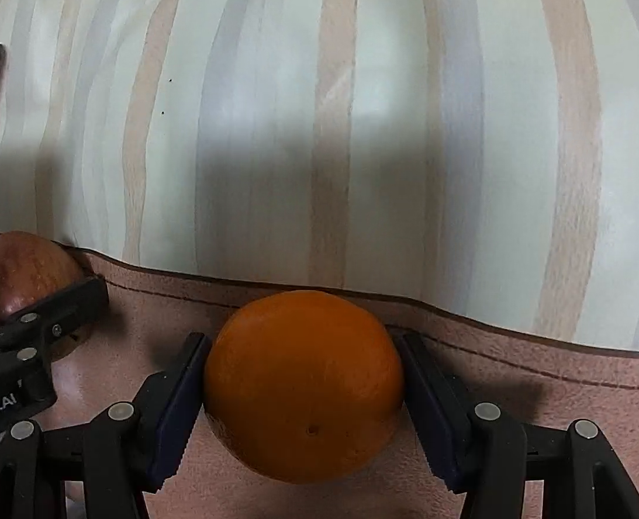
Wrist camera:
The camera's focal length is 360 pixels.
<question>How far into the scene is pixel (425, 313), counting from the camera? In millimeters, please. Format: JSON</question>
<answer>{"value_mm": 106}</answer>
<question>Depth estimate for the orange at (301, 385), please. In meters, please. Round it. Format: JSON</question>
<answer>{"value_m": 0.09}</answer>
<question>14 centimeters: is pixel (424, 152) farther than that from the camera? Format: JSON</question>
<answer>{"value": false}</answer>
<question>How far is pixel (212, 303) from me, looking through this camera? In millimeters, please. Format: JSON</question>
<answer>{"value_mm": 127}</answer>
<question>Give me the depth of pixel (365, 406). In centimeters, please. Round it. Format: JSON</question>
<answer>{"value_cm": 9}</answer>
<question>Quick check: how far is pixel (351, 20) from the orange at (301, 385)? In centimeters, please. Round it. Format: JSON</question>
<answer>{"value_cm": 11}</answer>
